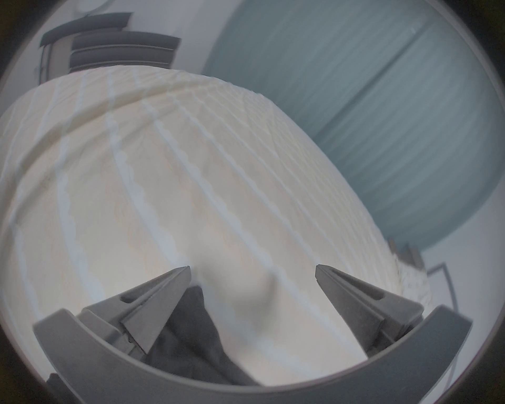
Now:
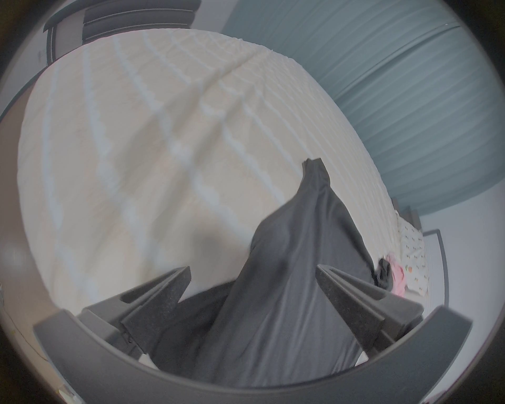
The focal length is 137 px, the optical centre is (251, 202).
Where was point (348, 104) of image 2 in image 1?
[329, 140]
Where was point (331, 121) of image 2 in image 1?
[297, 163]
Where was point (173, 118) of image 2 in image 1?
out of view
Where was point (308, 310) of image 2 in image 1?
out of view
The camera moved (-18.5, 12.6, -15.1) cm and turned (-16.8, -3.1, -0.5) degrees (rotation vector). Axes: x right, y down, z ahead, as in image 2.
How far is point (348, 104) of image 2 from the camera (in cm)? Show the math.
In image 1: (329, 140)
Lens distortion: too large to triangulate
Depth by eye ≈ 93.0 cm
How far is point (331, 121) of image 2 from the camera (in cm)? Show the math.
In image 1: (297, 163)
Lens distortion: too large to triangulate
Depth by eye ≈ 47.9 cm
